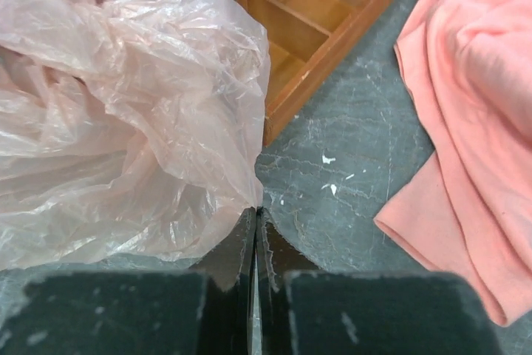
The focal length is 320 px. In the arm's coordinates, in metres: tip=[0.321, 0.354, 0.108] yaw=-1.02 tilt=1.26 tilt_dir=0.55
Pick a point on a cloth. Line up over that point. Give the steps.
Cloth: pixel (485, 49)
Spot straight below the gripper: (255, 248)
Gap right in the image: about 0.175 m
Gap up in the image: about 0.140 m
Image right, in the arm's axes = (cos(yaw), sin(yaw)) = (cos(-1.02), sin(-1.02)) = (0.523, -0.852)
Image up, in the arm's axes = (-sin(yaw), cos(yaw)) = (0.852, 0.523)
Move = gap right * image right + gap up * image up = 0.175 * (0.523, -0.852) + 0.140 * (0.852, 0.523) = (0.211, -0.076) m
New position = tip + move = (0.321, 0.354) + (0.211, -0.076) = (0.532, 0.278) m
Distance to move = sqrt(0.211^2 + (-0.076)^2) = 0.224 m
Lined up to begin with (within 0.02 m)? 0.224 >= 0.02, so no
